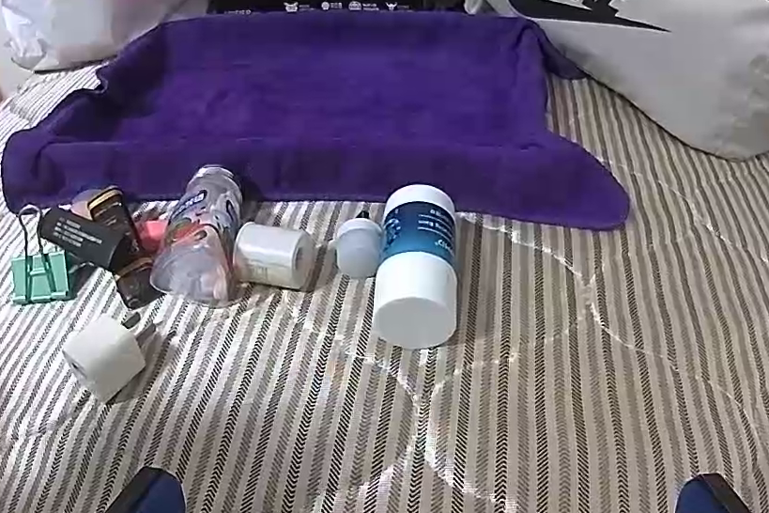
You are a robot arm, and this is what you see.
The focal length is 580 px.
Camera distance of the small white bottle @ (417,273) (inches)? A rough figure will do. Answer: 9 inches
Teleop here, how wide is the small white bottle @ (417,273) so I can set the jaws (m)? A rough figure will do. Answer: 0.03 metres
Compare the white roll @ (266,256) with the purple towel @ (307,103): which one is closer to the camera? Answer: The white roll
